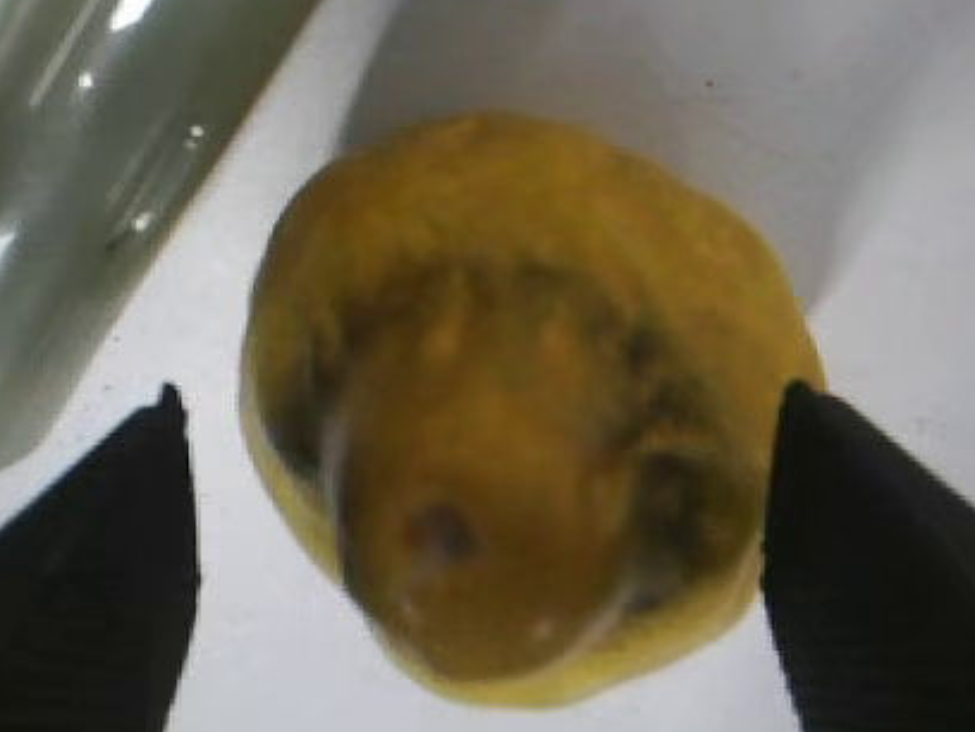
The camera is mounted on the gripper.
Up/down to aim the jaws at the pear at (x=524, y=405) (camera frame): up
